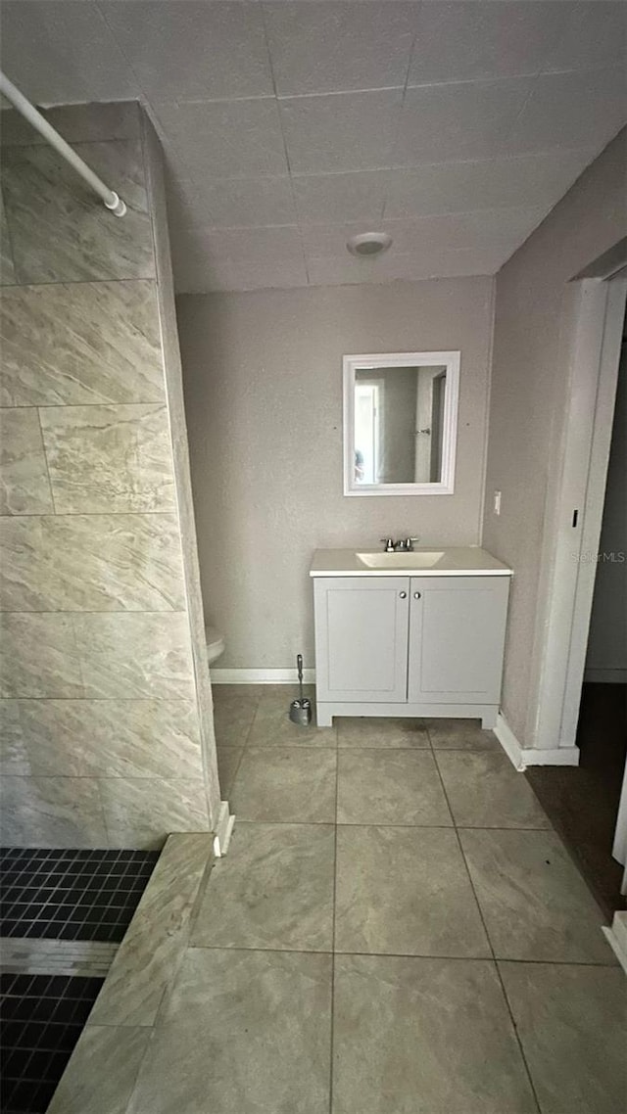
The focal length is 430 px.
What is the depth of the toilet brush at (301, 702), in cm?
228.3
